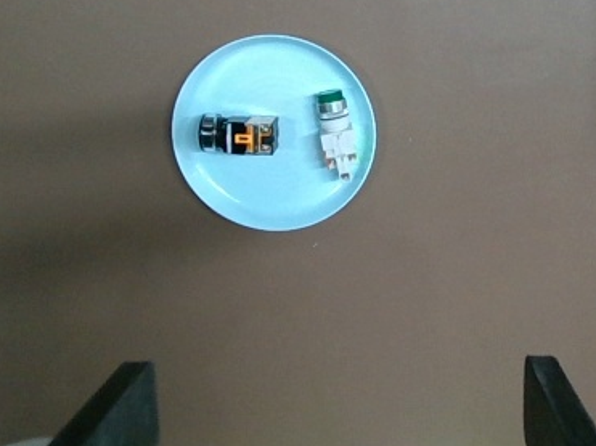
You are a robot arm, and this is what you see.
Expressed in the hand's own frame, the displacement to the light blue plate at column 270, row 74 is 3.7 inches left, 3.3 inches up and 16.2 inches forward.
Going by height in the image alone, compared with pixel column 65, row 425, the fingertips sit higher.
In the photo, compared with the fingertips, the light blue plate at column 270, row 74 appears higher.
